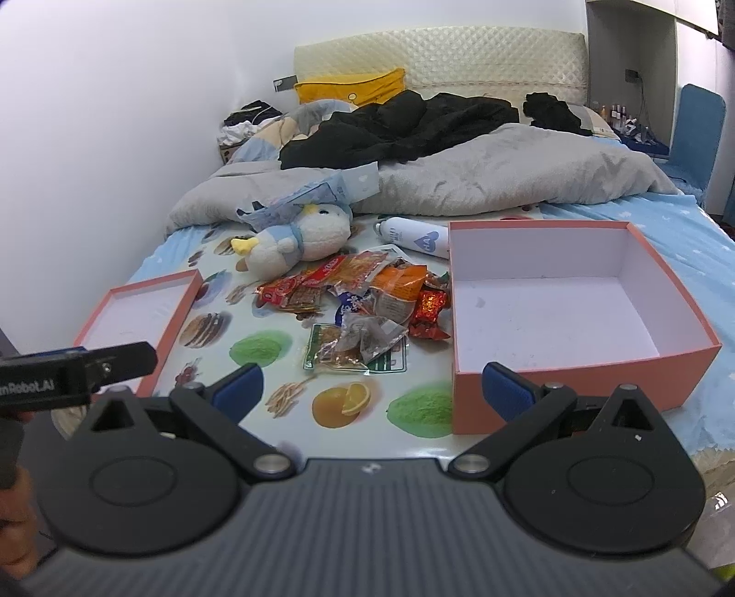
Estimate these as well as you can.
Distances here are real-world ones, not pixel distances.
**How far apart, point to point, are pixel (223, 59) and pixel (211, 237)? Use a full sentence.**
The 3D distance between pixel (223, 59) and pixel (211, 237) comes to 65.8 inches.

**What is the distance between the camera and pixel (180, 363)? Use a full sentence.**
Pixel (180, 363) has a depth from the camera of 20.2 inches.

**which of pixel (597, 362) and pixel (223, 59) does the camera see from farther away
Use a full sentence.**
Comparing pixel (597, 362) with pixel (223, 59), the object at greater depth is pixel (223, 59).

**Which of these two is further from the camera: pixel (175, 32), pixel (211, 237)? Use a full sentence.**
Out of pixel (175, 32) and pixel (211, 237), the one further from the camera is pixel (175, 32).

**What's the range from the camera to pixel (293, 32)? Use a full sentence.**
From the lens, pixel (293, 32) is about 68.0 inches away.

